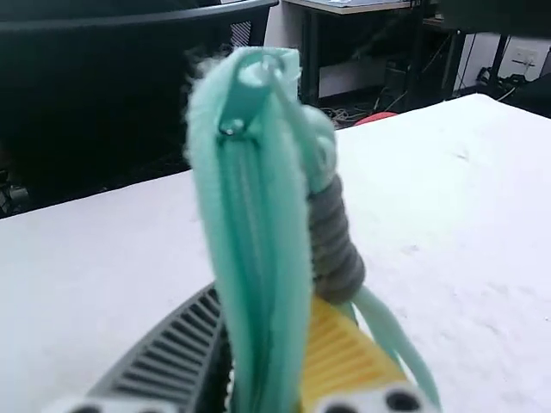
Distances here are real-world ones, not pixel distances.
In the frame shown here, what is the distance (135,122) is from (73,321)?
15.24 inches

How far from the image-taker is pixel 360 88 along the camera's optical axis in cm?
231.8

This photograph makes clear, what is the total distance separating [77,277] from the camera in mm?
360

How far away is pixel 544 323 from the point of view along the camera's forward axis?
0.955ft

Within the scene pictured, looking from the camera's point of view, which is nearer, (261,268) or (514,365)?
(261,268)

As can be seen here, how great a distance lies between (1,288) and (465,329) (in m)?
0.398

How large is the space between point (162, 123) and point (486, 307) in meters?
0.540

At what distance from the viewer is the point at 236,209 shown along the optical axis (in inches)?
4.84

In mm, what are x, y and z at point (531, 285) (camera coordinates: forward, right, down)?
(324, 213, 66)

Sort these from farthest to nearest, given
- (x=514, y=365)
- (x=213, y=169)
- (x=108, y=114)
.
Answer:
(x=108, y=114), (x=514, y=365), (x=213, y=169)

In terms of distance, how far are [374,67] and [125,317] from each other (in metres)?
2.273

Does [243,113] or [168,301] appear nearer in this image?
[243,113]

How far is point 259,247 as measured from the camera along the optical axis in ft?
0.402

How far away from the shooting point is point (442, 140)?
0.559 m

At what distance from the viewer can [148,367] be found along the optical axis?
0.389 ft

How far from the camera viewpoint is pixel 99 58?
53.4 cm

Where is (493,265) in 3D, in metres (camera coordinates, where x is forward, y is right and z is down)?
(0.345, 0.193, 0.053)

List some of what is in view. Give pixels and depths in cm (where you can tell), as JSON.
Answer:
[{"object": "ribbed grey bead", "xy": [335, 245]}, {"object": "pouch", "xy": [255, 224], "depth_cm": 12.2}, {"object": "smooth mint cord", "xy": [392, 344]}, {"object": "small metal slider", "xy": [231, 128], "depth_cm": 12.2}]
